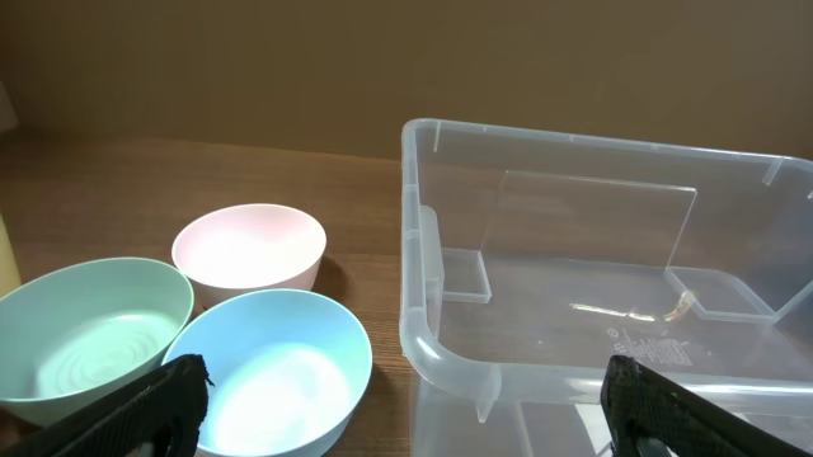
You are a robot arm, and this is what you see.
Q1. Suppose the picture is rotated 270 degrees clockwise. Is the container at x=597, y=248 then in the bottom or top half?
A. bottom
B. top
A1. B

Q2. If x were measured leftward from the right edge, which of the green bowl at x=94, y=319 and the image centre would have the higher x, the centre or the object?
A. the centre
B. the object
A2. B

